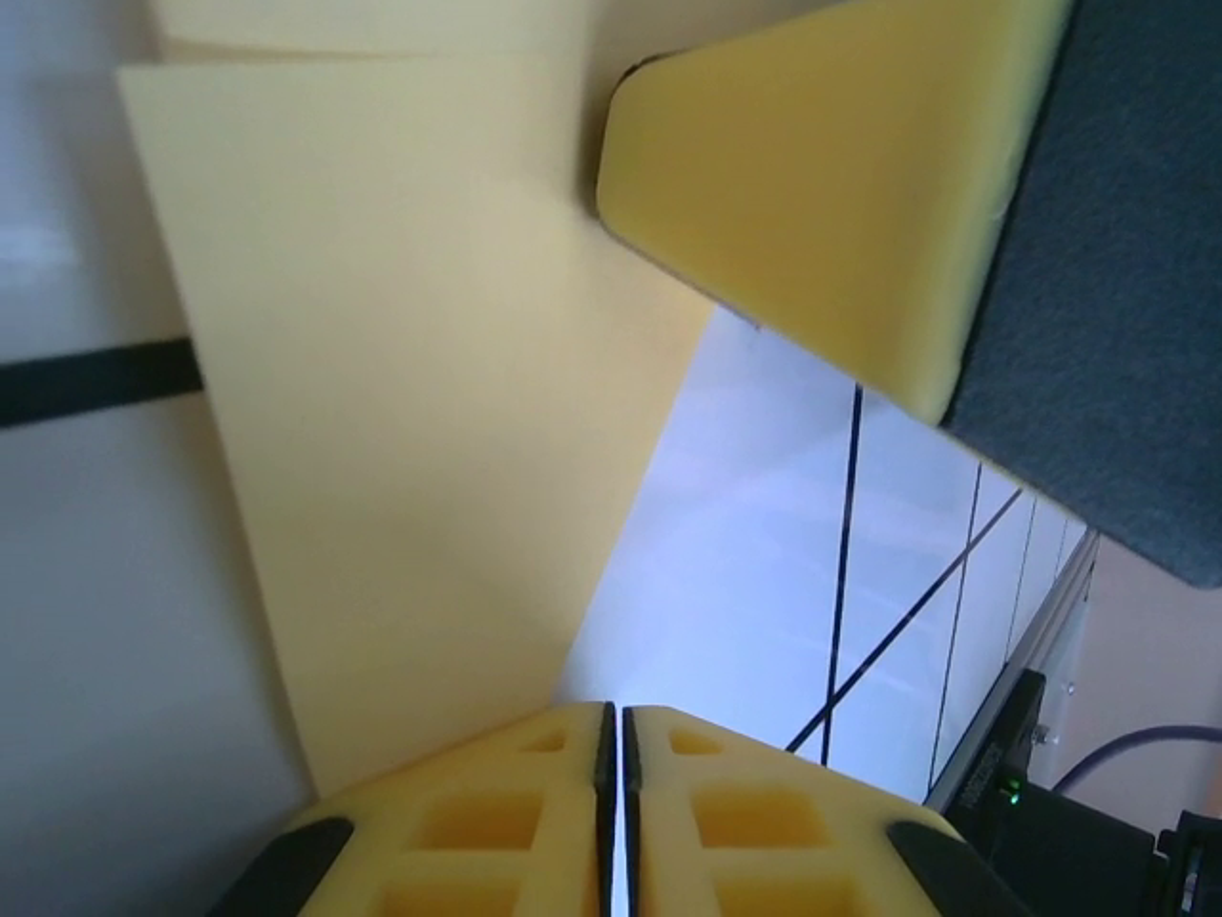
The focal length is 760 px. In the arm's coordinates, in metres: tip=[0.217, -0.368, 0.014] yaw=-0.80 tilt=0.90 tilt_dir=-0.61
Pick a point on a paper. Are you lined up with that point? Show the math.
Paper: pixel (421, 383)
Spot straight below the gripper: (576, 715)
Error right in the picture ≈ -0.020 m
Error up in the picture ≈ 0.048 m
Picture right, in the arm's axes = (cos(yaw), sin(yaw)) = (cos(-0.80), sin(-0.80)) = (0.697, -0.717)
Picture up, in the arm's axes = (-sin(yaw), cos(yaw)) = (0.717, 0.697)
Move = error right * picture right + error up * picture up = -0.020 * (0.697, -0.717) + 0.048 * (0.717, 0.697) = (0.020, 0.048) m
New position = tip + move = (0.217, -0.368) + (0.020, 0.048) = (0.237, -0.320) m
Distance to move = sqrt(0.020^2 + 0.048^2) = 0.052 m
Lined up (within 0.02 m)? 0.052 >= 0.02, so no
